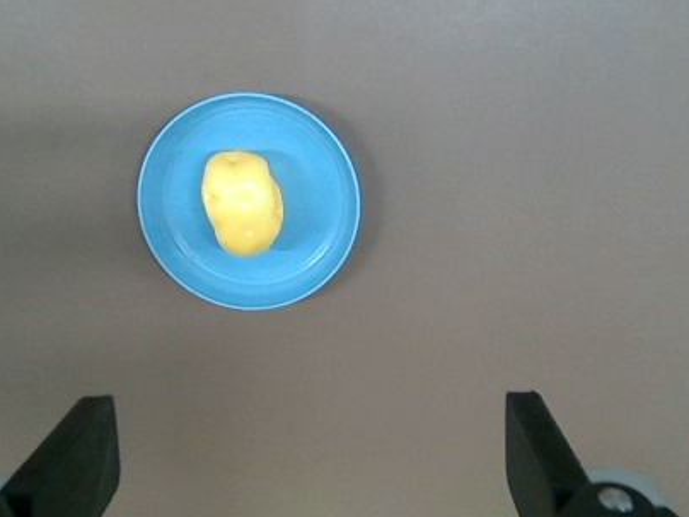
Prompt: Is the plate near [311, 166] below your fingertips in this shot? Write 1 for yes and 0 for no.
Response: 0

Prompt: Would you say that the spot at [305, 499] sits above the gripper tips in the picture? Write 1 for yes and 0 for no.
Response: 0

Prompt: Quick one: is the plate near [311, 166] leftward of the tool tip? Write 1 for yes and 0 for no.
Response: 1

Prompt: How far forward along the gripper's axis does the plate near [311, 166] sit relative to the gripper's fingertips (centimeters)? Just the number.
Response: 43.4

